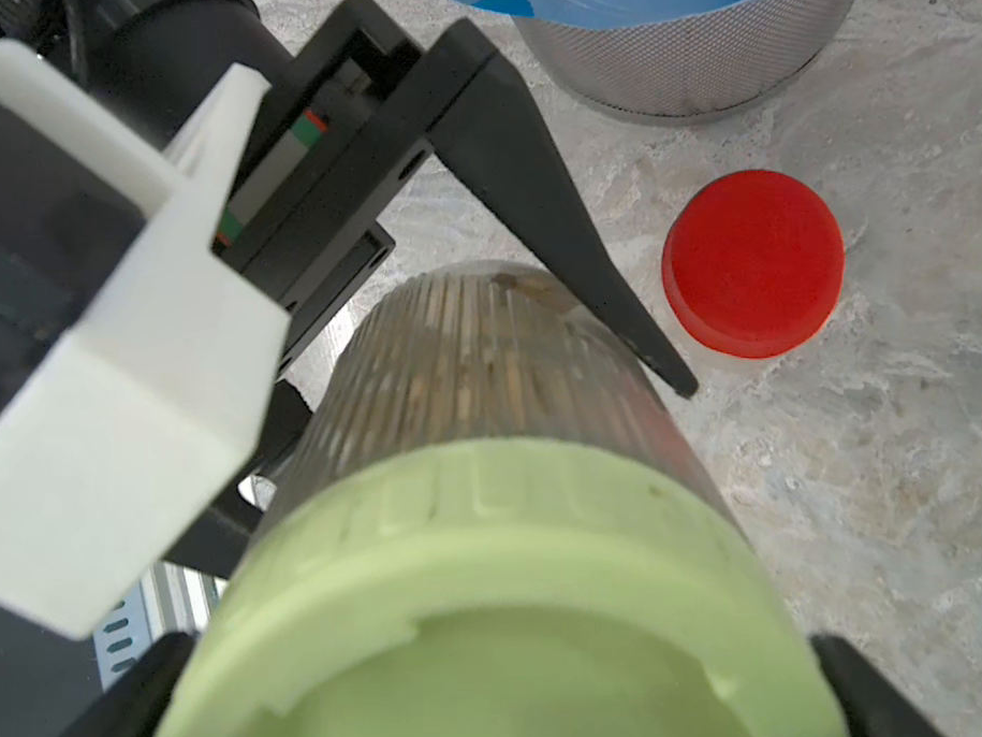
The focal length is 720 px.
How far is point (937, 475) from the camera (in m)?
0.373
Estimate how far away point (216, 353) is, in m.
0.078
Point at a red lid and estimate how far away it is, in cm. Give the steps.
Location: (756, 258)
Opposite edges: (687, 333), (821, 199)
Span in the image = √((821 - 687)² + (333 - 199)²) = 190 px
Actual span ≈ 7.2 cm
Distance = focal length · actual span / span in the image = 720 · 7.2 / 190 = 27.3 cm
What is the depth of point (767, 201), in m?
0.290
